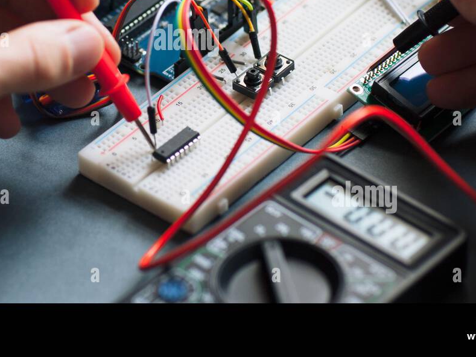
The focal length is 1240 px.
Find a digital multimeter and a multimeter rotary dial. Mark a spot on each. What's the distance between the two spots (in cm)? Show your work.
Digital multimeter: pixel (320, 249), depth ≈ 38.2 cm
Multimeter rotary dial: pixel (277, 274), depth ≈ 37.6 cm
Gap across the image ≈ 1.5 cm
Depth gap = 38.2 - 37.6 = 0.6 cm
Total distance = √(gap across the image² + depth gap²) = √(1.5² + 0.6²) = 1.6 cm
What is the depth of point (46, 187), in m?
0.433
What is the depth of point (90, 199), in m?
0.429
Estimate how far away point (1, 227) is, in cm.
41.7
